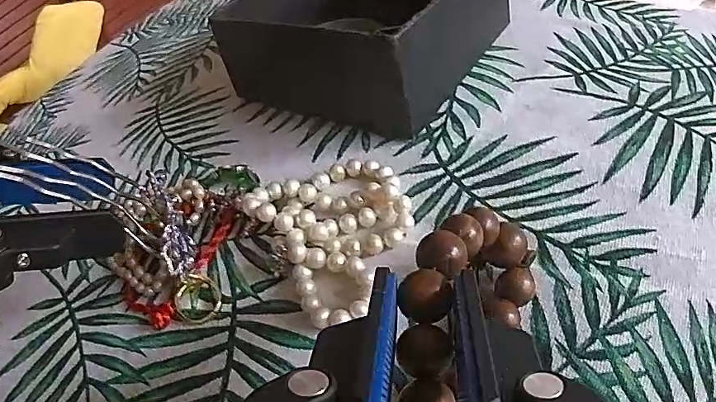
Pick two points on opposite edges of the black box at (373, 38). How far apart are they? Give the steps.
Real size ≈ 15.8 cm
Opposite edges: (214, 36), (494, 40)
Size in pixels = sqrt((494 - 214)^2 + (40 - 36)^2) = 280 px
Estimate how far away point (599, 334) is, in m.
0.153
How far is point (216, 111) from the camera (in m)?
0.291
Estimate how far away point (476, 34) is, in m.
0.272
